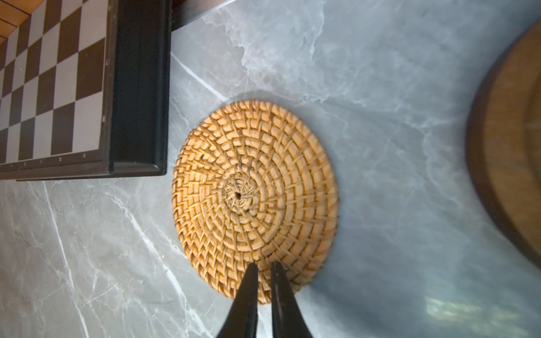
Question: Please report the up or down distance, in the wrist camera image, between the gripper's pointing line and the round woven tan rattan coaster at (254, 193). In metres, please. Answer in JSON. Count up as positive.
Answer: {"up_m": 0.028}

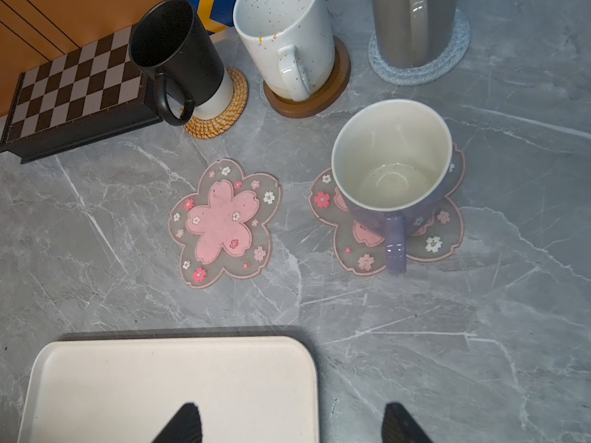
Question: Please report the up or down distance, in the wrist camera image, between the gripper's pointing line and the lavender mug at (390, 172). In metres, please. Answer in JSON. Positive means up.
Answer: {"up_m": 0.003}

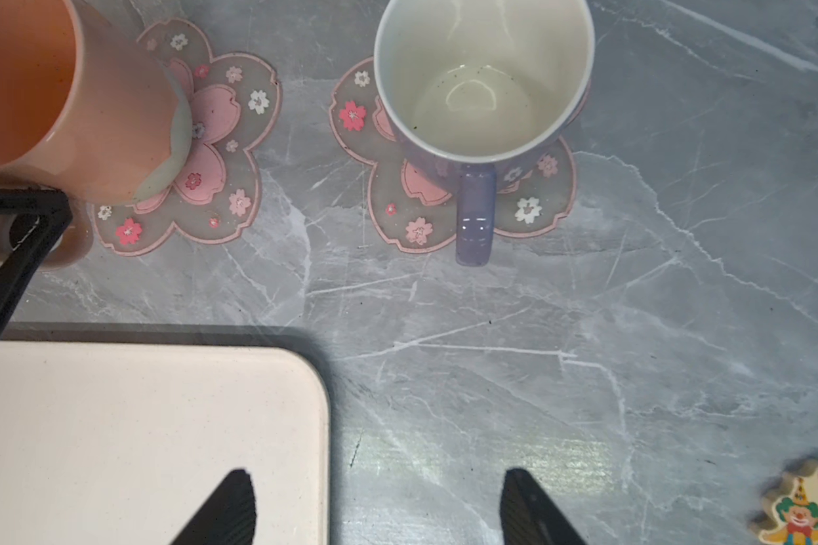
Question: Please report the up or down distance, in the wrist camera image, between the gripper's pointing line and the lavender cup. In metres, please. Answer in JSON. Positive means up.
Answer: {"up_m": 0.062}

